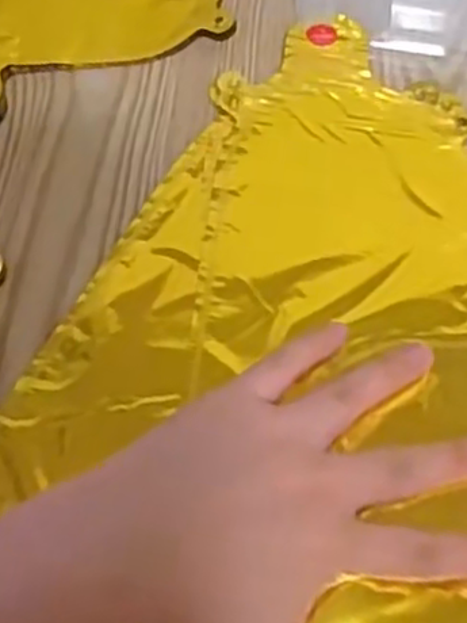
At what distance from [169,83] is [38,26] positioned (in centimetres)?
7.8

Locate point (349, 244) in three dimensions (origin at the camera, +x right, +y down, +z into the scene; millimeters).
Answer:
(52, -31, 397)

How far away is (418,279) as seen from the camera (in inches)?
15.33

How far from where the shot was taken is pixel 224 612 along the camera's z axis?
31.3 centimetres

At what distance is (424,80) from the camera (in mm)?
429

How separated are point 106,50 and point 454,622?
29.4 centimetres

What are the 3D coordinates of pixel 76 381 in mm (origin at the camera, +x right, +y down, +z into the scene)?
(-65, 27, 366)

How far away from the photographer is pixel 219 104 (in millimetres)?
419

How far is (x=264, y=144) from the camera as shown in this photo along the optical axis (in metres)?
0.413

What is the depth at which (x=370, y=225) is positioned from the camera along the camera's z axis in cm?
40.0

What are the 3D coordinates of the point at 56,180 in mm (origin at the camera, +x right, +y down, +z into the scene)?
(-84, -62, 403)

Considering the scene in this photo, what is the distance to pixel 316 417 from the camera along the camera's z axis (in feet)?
1.145

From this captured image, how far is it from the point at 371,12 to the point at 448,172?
0.102m

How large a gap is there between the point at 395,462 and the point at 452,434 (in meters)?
0.030

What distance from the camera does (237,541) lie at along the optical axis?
0.319 meters

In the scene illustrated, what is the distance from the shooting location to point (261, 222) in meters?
0.398
